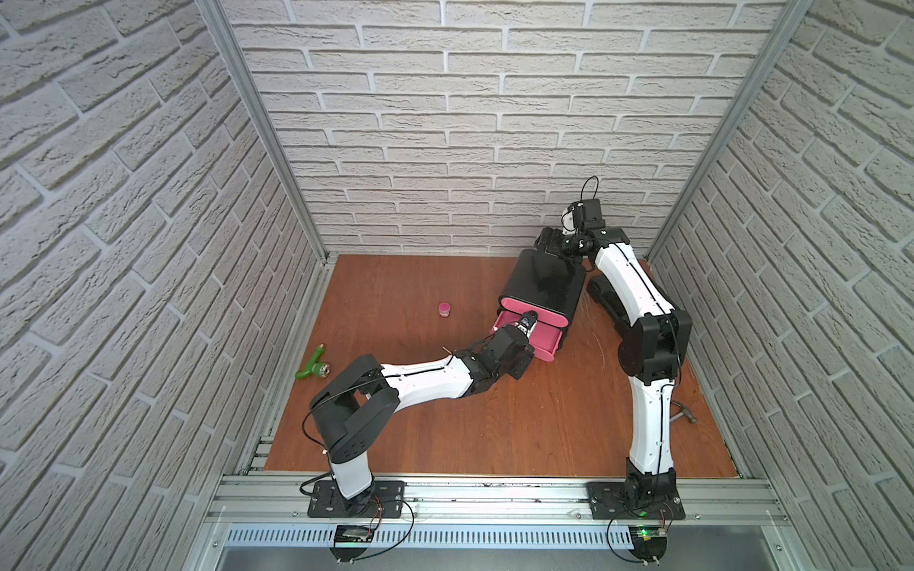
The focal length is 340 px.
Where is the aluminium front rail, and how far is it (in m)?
(434, 502), 0.767 m
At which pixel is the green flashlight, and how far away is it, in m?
(313, 365), 0.930 m
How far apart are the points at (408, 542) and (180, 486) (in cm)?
45.7
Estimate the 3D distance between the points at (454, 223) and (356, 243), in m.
0.366
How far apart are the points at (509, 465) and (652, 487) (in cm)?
29.9
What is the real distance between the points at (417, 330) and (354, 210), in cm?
45.0
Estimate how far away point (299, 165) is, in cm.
99.8
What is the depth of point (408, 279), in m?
1.169
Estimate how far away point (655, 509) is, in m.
0.693
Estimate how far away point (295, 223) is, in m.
1.094
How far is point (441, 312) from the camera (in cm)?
105.7
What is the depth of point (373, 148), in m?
0.966
